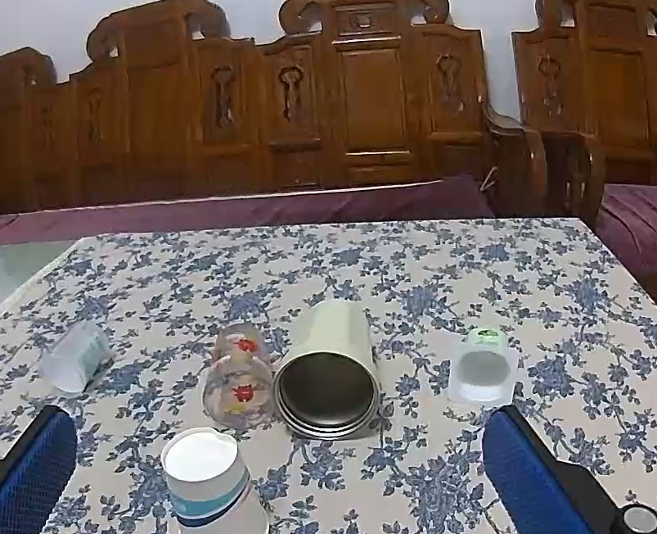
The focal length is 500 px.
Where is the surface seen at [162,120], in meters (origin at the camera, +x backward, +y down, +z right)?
(-1.559, -0.487, -0.543)

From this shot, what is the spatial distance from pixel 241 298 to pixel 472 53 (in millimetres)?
1137

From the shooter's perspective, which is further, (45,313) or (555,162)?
(555,162)

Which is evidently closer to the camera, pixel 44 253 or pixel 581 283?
pixel 581 283

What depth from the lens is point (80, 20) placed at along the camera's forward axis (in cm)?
151.5

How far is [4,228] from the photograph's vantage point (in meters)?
1.495

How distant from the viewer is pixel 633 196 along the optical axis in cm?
122.8

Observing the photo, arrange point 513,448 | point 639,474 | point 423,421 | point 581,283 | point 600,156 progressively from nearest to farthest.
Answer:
point 513,448 → point 639,474 → point 423,421 → point 581,283 → point 600,156

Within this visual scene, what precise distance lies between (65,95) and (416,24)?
49.06 inches

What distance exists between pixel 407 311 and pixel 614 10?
53.84 inches

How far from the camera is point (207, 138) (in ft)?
5.091

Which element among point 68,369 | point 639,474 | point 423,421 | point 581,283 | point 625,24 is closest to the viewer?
point 639,474

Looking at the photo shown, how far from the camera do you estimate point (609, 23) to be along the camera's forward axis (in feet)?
4.229

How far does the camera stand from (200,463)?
0.301 m

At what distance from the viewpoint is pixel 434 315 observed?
1.990 ft

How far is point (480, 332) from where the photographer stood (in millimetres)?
483

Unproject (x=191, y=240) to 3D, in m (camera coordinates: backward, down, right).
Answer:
(-0.900, -0.049, -0.251)

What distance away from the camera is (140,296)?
2.335 feet

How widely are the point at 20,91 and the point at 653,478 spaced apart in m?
2.104

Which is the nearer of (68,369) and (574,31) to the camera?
(68,369)

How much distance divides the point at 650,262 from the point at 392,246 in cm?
58.4

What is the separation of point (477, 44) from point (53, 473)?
1567mm

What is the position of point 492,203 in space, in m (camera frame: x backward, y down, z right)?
(-1.272, -0.165, 0.431)
